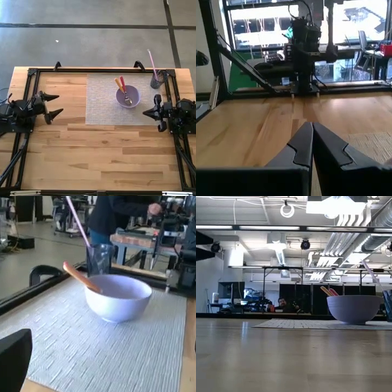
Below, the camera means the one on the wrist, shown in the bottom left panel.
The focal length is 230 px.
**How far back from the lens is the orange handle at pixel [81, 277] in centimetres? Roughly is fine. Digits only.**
51

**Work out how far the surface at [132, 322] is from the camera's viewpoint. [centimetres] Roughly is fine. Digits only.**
50

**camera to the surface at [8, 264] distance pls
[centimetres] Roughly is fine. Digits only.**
306

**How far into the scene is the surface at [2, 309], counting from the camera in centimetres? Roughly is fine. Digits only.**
49

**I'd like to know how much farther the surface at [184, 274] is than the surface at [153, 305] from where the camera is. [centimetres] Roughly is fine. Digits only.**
12

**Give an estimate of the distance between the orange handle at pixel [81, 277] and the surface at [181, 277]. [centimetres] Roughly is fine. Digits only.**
37

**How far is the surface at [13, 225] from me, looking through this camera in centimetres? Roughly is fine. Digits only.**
440

